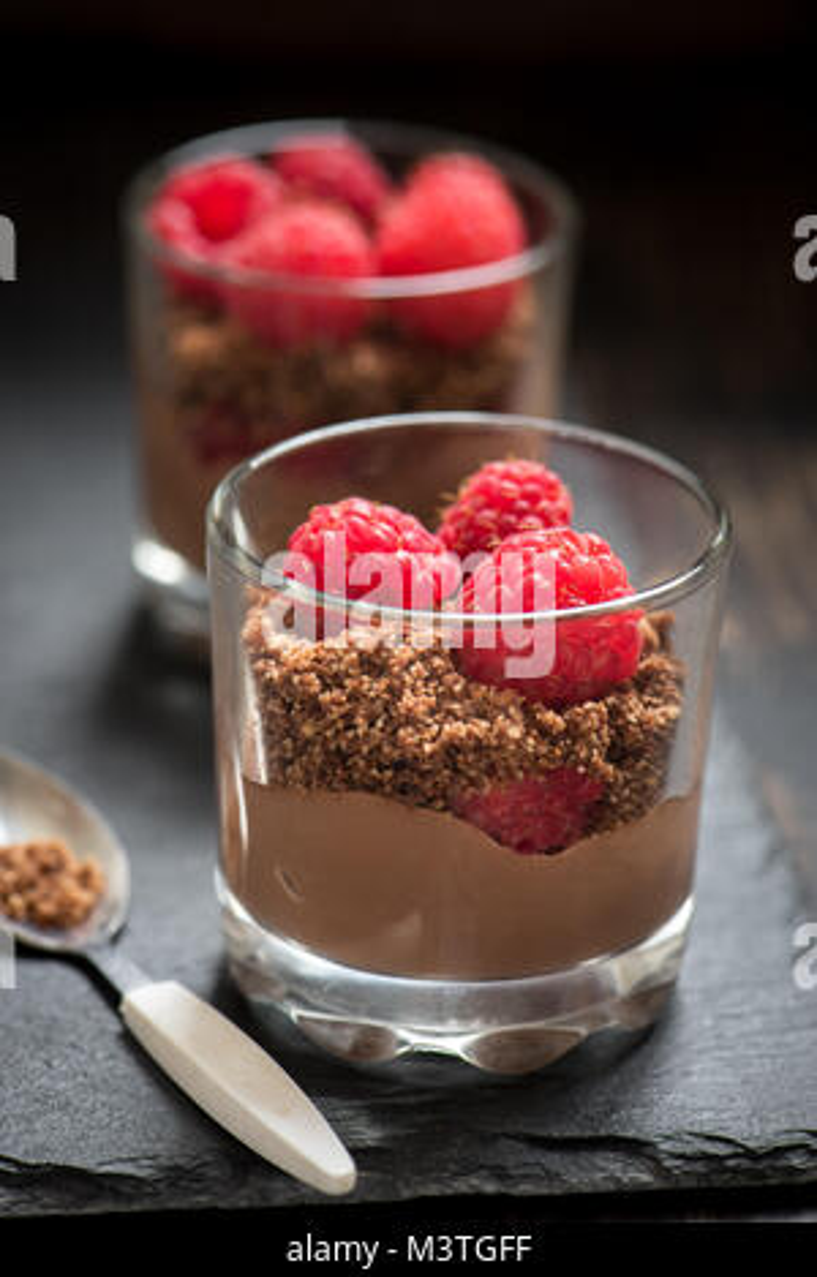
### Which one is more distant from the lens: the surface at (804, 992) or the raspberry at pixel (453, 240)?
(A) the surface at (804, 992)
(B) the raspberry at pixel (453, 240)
B

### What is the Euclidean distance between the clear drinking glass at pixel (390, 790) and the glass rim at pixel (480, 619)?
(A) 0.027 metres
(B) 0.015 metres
A

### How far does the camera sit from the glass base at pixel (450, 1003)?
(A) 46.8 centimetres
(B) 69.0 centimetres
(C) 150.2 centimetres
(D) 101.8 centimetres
A

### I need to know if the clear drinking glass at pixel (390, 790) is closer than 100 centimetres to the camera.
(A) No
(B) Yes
B

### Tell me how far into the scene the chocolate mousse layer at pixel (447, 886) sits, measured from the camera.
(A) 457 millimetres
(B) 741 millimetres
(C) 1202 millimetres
A

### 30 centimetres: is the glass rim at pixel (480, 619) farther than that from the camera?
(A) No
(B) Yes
B

